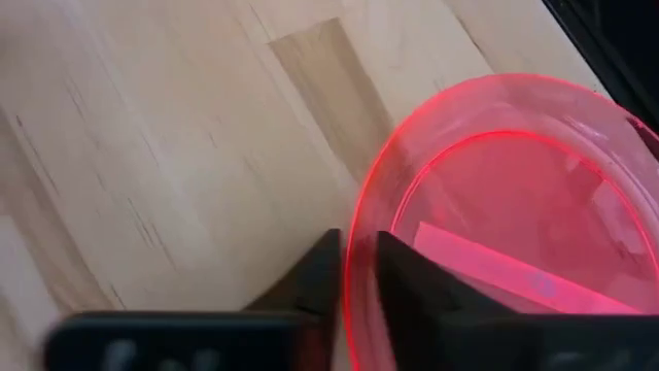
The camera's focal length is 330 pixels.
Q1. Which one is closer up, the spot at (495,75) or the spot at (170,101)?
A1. the spot at (170,101)

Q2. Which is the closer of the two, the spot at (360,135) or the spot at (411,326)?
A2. the spot at (411,326)

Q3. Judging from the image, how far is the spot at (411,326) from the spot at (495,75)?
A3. 127 mm

